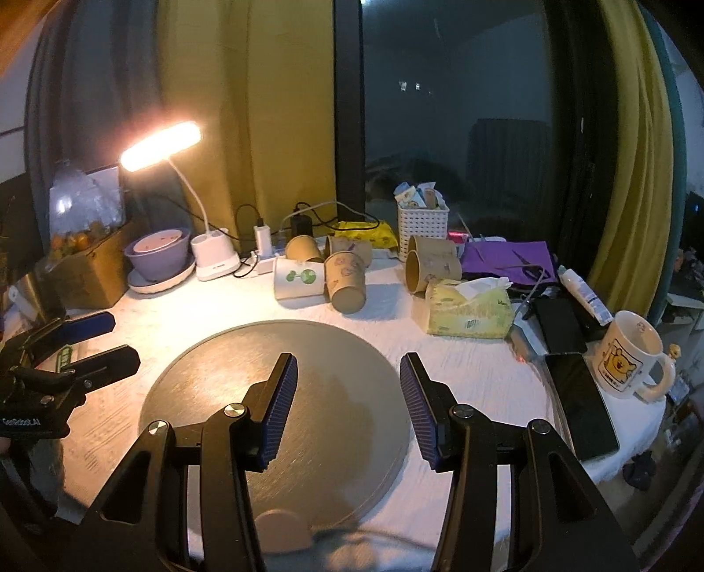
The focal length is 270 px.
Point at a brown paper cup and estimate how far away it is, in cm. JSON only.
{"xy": [346, 284], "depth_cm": 39.2}
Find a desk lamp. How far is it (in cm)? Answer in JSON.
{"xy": [216, 257], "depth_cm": 55.1}
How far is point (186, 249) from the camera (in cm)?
51.6
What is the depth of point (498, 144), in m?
0.681
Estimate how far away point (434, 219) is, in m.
0.508
